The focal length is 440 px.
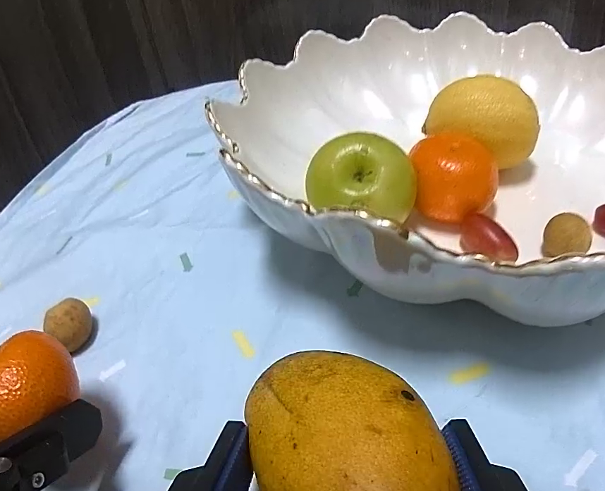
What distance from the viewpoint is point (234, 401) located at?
0.520 ft

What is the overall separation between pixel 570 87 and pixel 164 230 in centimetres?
28.8

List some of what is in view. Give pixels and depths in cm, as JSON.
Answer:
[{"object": "lemon", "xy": [484, 120], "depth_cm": 19.9}, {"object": "green apple", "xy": [361, 175], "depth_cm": 17.5}, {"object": "bowl", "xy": [515, 281], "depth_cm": 10.7}, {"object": "mango", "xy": [352, 470], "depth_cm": 8.2}]

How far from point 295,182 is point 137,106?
11.46 inches

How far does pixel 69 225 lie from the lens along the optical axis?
275mm

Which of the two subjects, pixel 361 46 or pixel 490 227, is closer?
pixel 490 227

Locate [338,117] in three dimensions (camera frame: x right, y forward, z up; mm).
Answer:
(23, 280, 86)

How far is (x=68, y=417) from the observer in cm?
11.9

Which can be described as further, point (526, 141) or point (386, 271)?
point (526, 141)

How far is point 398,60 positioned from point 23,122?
78.4 centimetres

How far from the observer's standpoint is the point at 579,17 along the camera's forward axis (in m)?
0.379

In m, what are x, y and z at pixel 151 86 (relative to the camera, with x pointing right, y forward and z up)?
(-0.238, 0.624, 0.254)

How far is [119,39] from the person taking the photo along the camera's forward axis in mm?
574

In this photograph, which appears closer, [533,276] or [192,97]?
[533,276]

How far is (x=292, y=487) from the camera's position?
8.5 centimetres

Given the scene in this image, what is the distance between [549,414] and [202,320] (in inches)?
5.91

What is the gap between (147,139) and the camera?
0.354 metres

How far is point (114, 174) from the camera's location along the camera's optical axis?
1.043 ft
